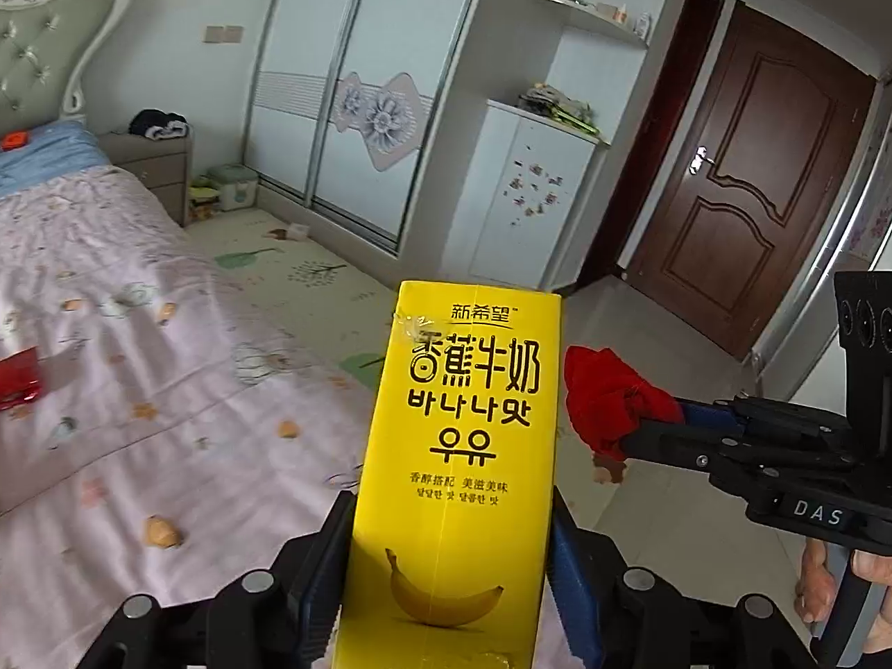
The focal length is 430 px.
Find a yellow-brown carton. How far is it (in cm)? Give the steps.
Location: (451, 520)
Edge pixels: (360, 487), (549, 515)
Span in pixels = sqrt((549 - 360)^2 + (515 - 487)^2) = 191 px
Real span ≈ 4.6 cm
Depth = focal length * real span / span in pixels = 430 * 4.6 / 191 = 10.4 cm
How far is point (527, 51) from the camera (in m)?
1.138
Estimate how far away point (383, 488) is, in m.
0.100
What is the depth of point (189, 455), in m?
0.197
